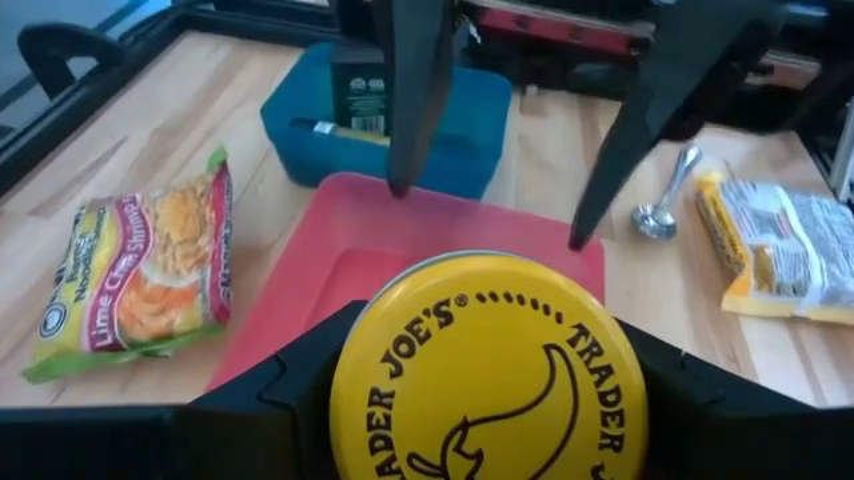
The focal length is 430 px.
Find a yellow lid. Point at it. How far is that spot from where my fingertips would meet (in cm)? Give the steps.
Where the fingertips would meet: pixel (470, 320), depth ≈ 11.0 cm
Yellow lid: pixel (487, 384), depth ≈ 6.3 cm
Forward = object depth - fingertip depth = 6.3 - 11.0 = -4.7 cm
Right of the fingertips ≈ -0.2 cm
Down from the fingertips ≈ 0.1 cm
Distance = √(forward² + right² + down²) = √((-4.7)² + (-0.2)² + 0.1²) = 4.7 cm
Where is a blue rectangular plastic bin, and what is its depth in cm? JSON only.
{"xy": [315, 154], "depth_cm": 33.5}
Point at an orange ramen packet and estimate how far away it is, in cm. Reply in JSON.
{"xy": [140, 295], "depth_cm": 24.7}
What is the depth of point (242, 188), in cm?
36.8
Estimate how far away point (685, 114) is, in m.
0.144
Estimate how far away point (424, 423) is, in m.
0.062
